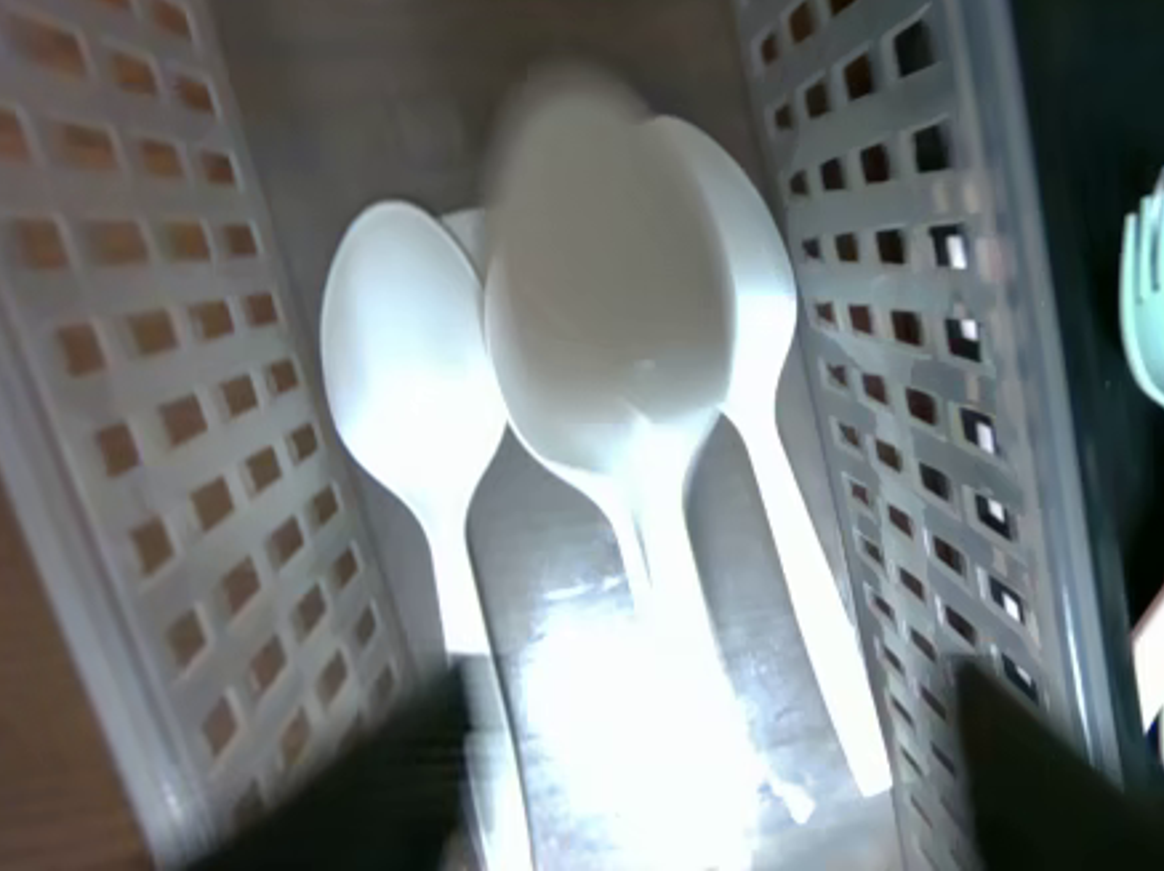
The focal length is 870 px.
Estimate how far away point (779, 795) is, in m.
0.219
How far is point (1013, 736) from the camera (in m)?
0.072
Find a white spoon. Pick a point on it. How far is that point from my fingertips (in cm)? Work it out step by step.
Where the fingertips would meet: pixel (695, 699), depth ≈ 9.5 cm
White spoon: pixel (760, 270), depth ≈ 19.7 cm
Ahead = object depth - fingertip depth = 19.7 - 9.5 = 10.2 cm
Right of the fingertips ≈ 1.4 cm
Down from the fingertips ≈ -6.2 cm
Distance = √(ahead² + right² + down²) = √(10.2² + 1.4² + (-6.2)²) = 12.0 cm
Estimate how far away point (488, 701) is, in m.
0.204
